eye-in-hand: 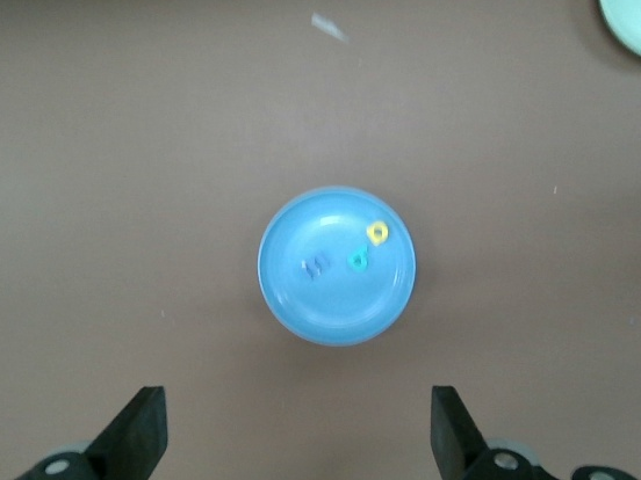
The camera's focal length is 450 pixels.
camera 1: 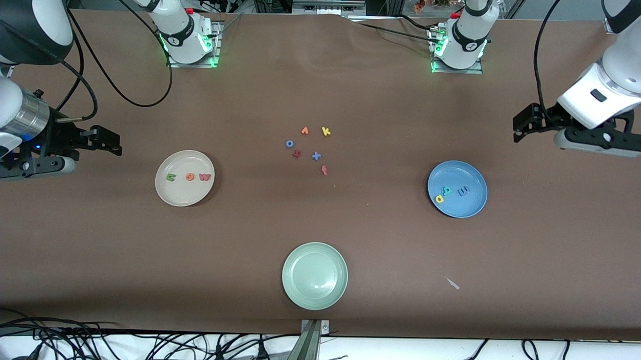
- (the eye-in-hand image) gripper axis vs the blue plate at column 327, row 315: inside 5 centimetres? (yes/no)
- No
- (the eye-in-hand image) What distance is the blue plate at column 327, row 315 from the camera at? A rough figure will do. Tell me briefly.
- In camera coordinates, the blue plate at column 327, row 315 has a depth of 58 centimetres.
